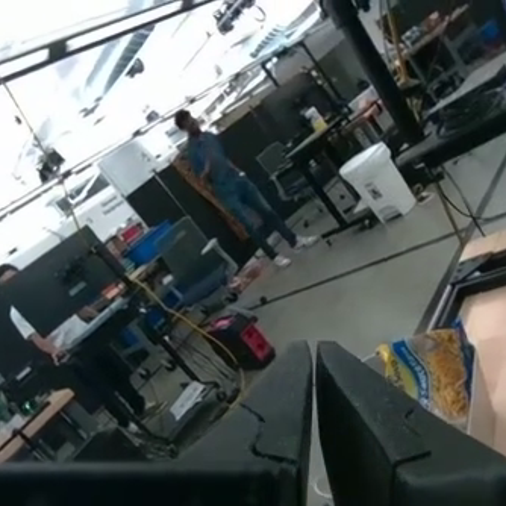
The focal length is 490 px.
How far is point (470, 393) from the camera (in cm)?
47.3
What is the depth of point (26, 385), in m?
2.69
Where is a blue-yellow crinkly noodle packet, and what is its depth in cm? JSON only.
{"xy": [426, 359], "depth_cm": 51.0}
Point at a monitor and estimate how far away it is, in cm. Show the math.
Pixel: (56, 287)
Endpoints: (20, 313), (108, 251)
Size in the image = sqrt((108 - 20)^2 + (313 - 251)^2) = 108 px
Physical size ≈ 62.7 cm
Depth = focal length * physical size / size in the image = 490 * 62.7 / 108 = 284.5 cm
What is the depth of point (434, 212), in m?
3.71
